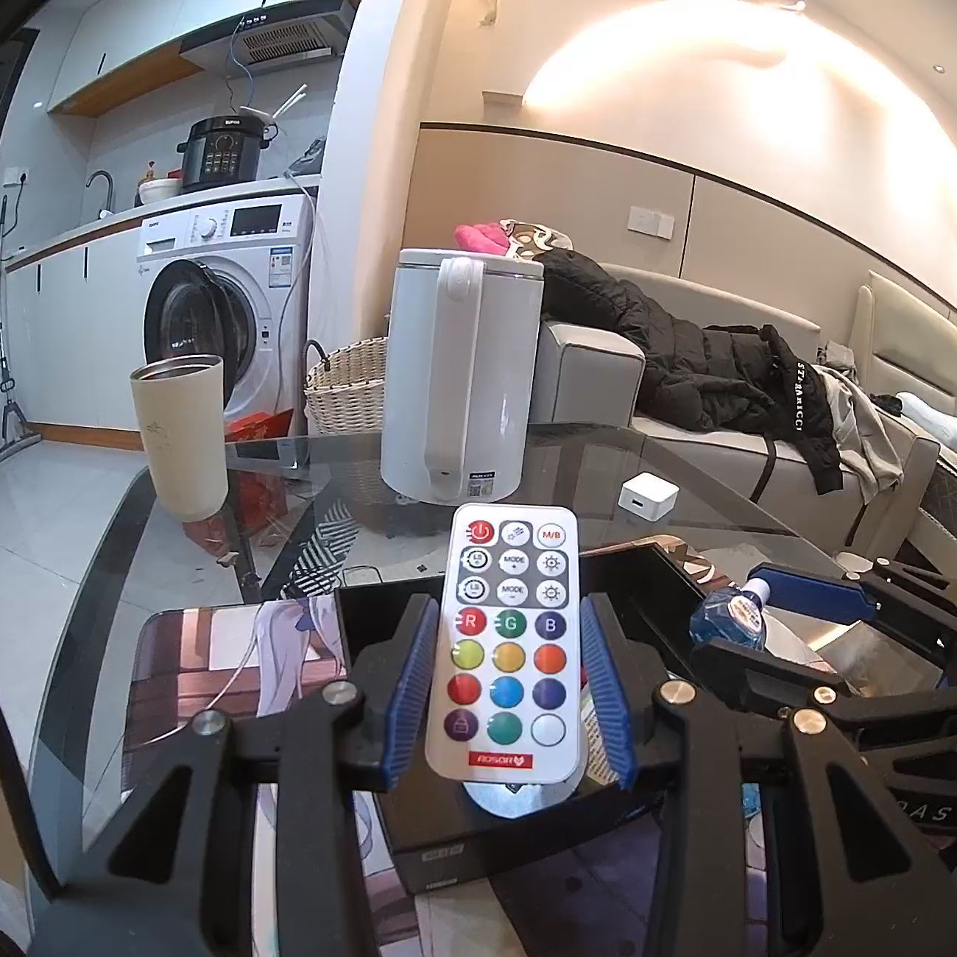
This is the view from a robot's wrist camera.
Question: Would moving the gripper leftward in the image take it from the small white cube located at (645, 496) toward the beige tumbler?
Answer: yes

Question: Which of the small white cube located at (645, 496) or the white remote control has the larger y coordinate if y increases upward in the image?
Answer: the small white cube

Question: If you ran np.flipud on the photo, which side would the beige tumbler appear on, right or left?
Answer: left

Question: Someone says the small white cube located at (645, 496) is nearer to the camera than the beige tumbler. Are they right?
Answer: no

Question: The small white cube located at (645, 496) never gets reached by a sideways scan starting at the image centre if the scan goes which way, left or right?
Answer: left

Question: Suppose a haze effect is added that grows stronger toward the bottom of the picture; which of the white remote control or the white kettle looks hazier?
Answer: the white remote control

